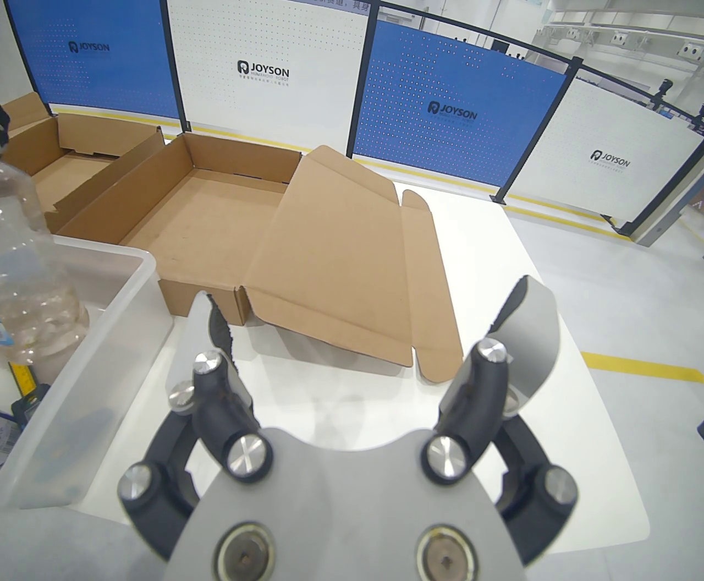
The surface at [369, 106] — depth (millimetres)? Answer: 2077 millimetres.
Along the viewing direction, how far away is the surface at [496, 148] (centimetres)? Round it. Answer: 219 centimetres.
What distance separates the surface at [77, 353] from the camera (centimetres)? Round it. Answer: 16 centimetres.
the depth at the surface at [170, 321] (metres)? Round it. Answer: 0.28 metres.
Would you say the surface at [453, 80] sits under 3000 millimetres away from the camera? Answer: Yes.
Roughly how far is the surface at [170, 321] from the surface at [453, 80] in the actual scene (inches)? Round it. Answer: 95 inches.
